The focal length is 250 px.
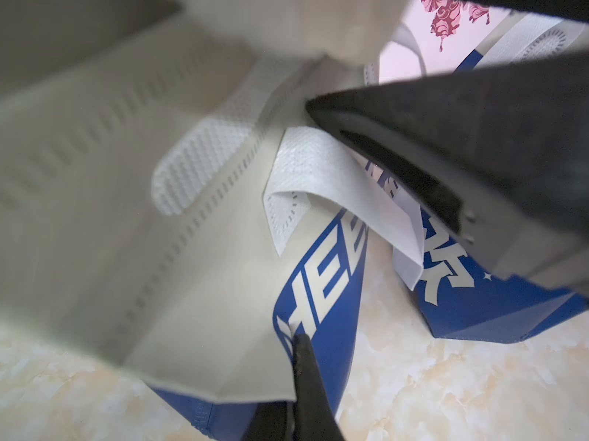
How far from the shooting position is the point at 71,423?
0.637 feet

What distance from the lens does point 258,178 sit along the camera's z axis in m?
0.078

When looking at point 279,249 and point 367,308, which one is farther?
point 367,308

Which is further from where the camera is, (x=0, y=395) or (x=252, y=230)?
(x=0, y=395)

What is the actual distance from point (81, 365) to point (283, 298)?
0.775 feet

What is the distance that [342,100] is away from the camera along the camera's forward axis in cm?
7.5

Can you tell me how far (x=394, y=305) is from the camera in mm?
279

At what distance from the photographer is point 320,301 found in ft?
0.366

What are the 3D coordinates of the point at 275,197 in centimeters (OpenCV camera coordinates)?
(-0.7, -0.8, 8.6)

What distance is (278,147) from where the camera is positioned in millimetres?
84

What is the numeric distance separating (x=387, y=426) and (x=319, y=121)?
0.245 m

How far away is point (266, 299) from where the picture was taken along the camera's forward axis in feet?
0.290

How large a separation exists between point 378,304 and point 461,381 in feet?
0.306

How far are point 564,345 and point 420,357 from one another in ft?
0.542

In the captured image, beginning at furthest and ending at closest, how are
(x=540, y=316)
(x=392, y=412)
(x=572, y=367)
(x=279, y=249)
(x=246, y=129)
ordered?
(x=572, y=367) → (x=392, y=412) → (x=540, y=316) → (x=279, y=249) → (x=246, y=129)

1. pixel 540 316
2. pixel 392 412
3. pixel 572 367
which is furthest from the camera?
pixel 572 367

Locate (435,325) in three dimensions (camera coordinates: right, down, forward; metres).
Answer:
(0.137, 0.095, 0.249)

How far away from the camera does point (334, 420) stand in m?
0.058

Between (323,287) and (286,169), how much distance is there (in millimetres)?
56

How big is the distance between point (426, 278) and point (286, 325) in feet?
0.631

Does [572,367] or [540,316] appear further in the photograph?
[572,367]

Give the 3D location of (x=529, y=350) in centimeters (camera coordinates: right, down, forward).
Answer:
(24.5, 12.7, 26.9)

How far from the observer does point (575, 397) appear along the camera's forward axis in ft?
0.815
